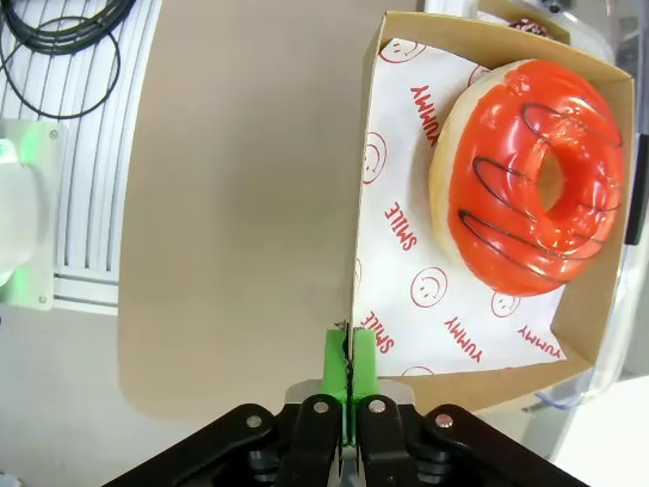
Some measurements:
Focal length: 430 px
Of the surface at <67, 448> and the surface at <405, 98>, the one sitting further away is the surface at <67, 448>.
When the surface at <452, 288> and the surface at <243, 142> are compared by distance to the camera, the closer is the surface at <452, 288>.
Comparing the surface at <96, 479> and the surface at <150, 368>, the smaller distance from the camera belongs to the surface at <150, 368>.
